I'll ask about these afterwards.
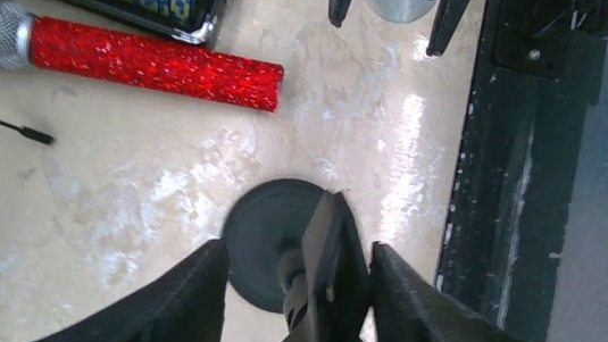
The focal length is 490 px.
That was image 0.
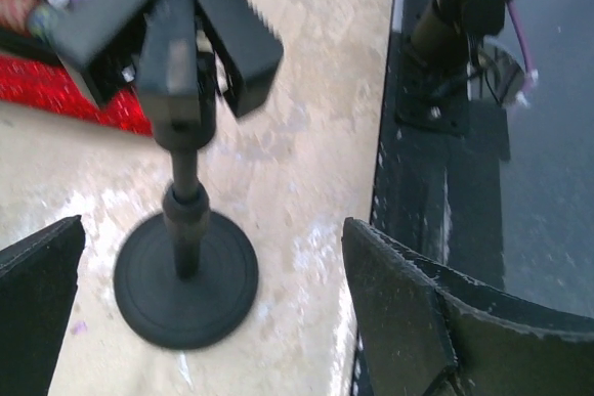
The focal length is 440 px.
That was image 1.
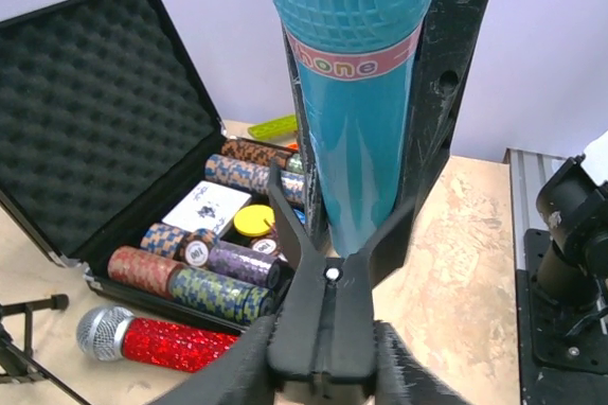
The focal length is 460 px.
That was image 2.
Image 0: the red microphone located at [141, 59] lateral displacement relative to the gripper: left: 12.8 centimeters
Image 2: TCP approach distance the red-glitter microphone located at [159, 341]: 12.8 centimeters
